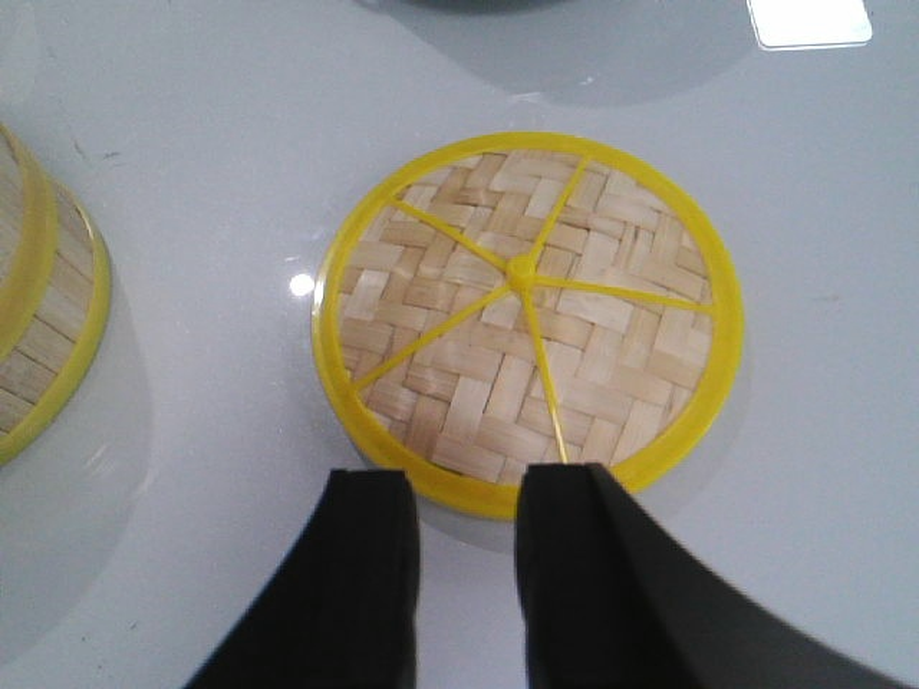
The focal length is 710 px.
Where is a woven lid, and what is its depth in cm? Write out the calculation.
Position in the image: (527, 302)
Edges: (317, 364), (733, 276)
Size in pixels = sqrt((733 - 317)^2 + (364 - 276)^2) = 425 px
Real size: about 21.8 cm
Distance = focal length * real size / size in pixels = 710 * 21.8 / 425 = 36.4 cm
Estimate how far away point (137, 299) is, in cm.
40.2
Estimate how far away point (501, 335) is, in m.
0.34
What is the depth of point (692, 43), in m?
0.46
